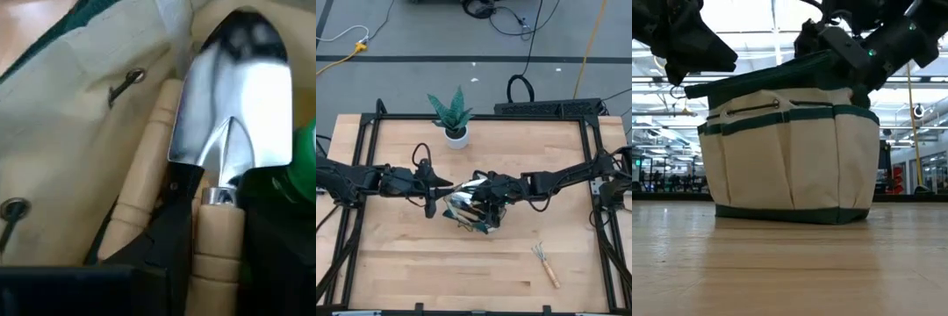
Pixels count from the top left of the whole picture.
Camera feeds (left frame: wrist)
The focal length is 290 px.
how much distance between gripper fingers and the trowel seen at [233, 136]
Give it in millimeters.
29 mm away.
